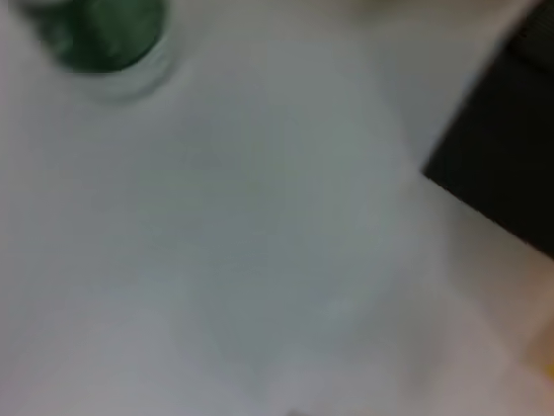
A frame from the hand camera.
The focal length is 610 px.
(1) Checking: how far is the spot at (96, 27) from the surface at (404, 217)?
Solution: 14.6 cm
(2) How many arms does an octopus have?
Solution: Eight arms
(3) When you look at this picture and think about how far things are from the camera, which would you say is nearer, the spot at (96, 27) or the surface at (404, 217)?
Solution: the spot at (96, 27)
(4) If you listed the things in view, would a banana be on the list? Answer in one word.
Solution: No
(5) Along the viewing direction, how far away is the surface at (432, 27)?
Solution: 29.1 cm
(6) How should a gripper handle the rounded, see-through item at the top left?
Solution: Grip it gently around the sides and keep it upright in case it is fragile or holds liquid.
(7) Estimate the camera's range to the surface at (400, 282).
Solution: 26.0 cm
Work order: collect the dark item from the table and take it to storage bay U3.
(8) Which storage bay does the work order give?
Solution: Bay U3
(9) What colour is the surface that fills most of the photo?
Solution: White or light grey
